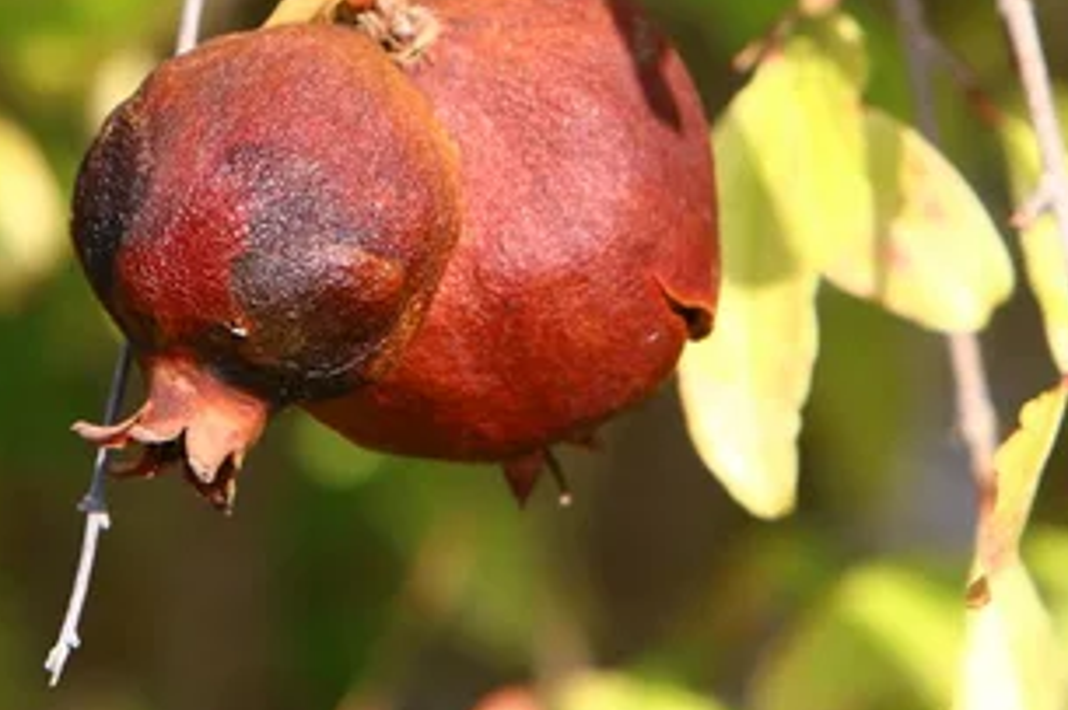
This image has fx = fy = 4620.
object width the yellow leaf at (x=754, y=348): 2.1cm
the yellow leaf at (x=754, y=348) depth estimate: 75.2cm
